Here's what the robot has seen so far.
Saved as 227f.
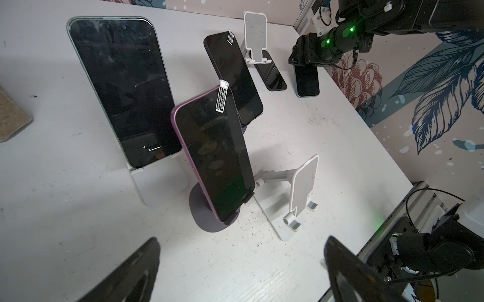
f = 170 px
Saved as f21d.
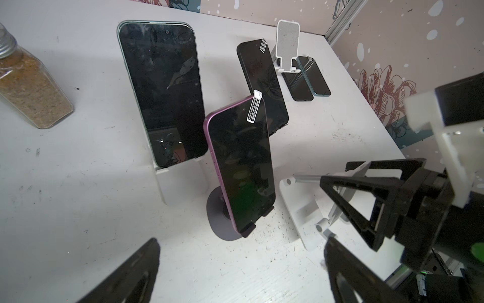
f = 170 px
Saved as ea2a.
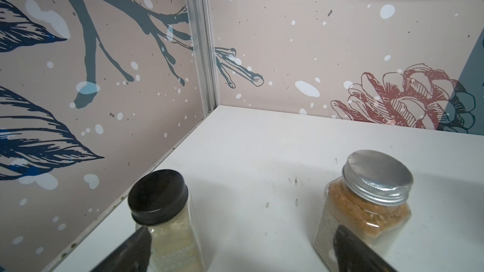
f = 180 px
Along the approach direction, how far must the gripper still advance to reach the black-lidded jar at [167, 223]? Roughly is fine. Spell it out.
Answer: thirty-three millimetres
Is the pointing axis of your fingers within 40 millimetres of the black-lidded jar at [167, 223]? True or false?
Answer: false
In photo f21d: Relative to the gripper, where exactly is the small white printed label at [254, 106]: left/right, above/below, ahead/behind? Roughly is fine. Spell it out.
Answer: right sixteen millimetres, up forty-five millimetres, forward one hundred nine millimetres
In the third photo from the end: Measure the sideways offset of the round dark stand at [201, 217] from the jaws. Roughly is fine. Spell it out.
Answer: left fifty-nine millimetres
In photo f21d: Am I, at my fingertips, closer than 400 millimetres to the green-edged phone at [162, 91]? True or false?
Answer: true
